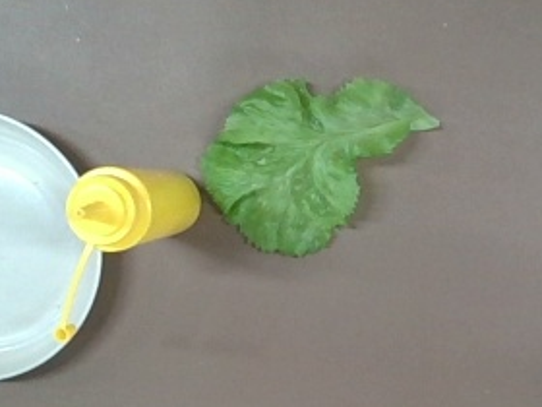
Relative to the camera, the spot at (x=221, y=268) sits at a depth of 0.568 m.
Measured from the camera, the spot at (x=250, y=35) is 0.559 m away.
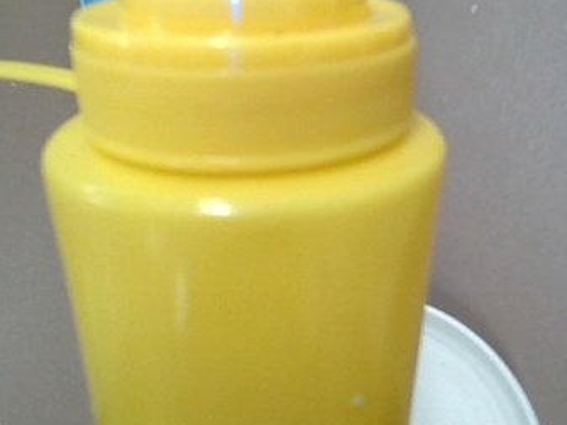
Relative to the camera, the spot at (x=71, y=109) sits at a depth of 0.489 m.
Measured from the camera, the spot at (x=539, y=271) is 0.354 m away.
